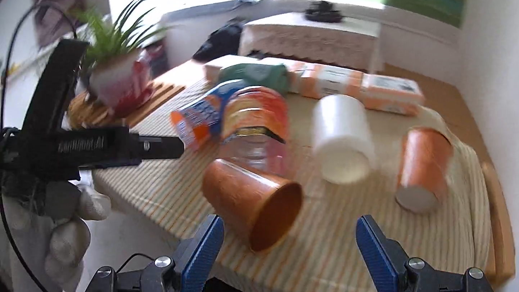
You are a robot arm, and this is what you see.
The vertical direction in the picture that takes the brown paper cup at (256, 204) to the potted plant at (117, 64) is up.
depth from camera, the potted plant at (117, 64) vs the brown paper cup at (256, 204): farther
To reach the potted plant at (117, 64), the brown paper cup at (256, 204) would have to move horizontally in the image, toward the left.
